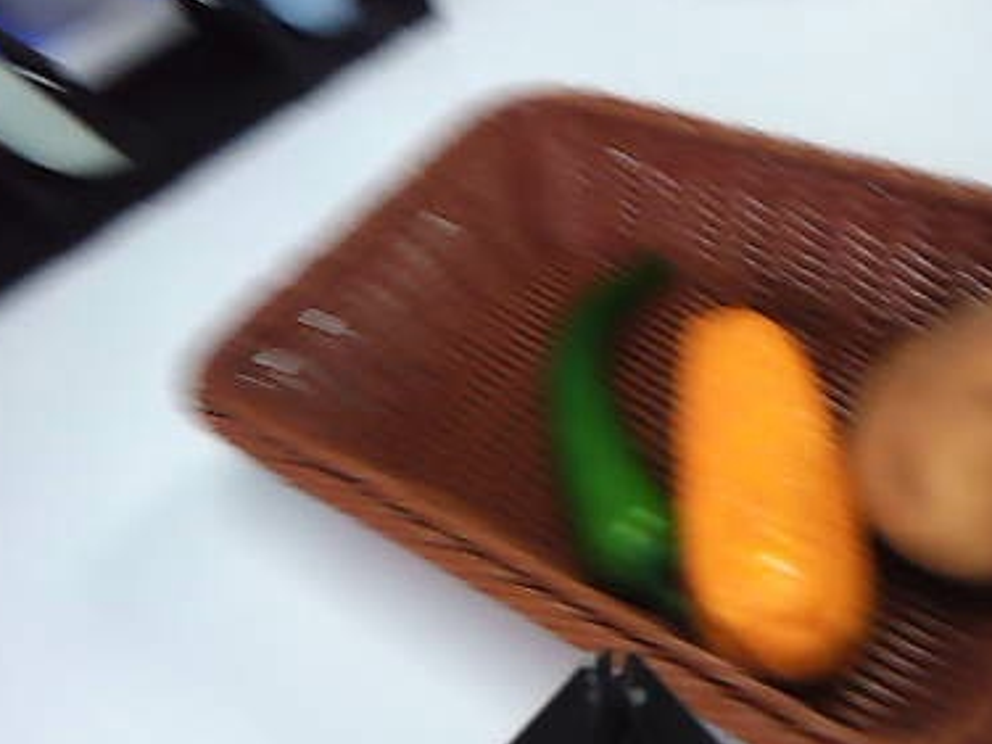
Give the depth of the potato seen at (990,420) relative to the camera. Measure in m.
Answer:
About 0.317 m.
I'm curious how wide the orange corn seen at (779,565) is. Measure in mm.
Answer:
About 52 mm.
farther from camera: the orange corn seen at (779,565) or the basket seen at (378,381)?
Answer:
The basket.
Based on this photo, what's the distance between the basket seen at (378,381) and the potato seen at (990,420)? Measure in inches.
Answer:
About 9.3 in.
